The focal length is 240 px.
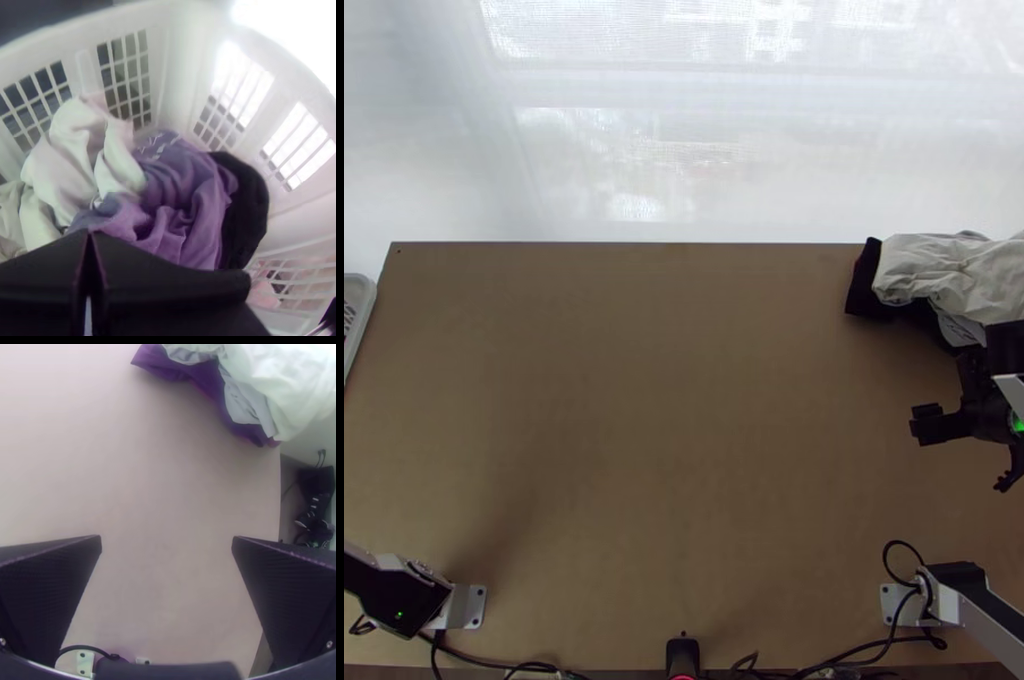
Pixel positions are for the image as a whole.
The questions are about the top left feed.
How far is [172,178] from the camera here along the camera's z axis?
0.256 metres

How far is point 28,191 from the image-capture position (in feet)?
0.875

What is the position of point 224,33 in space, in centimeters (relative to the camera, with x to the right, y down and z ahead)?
(9.3, -18.1, 28.7)

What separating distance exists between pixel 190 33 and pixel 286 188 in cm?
26.3

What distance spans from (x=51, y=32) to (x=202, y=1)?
215 mm

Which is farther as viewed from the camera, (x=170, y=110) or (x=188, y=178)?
(x=170, y=110)

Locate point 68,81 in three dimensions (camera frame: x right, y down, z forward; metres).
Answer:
(-0.120, -0.112, 0.267)

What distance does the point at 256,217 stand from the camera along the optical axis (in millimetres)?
313

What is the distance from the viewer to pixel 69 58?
0.243 meters

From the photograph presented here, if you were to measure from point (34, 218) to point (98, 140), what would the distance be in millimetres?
129

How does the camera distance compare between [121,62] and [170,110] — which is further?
[170,110]

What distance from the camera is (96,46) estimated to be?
256mm

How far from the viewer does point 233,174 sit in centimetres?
33.7

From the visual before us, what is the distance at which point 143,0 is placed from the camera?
10.13 inches

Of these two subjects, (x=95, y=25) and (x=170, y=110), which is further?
(x=170, y=110)

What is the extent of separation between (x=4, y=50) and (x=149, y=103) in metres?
0.251

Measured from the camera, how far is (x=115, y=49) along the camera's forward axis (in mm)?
277
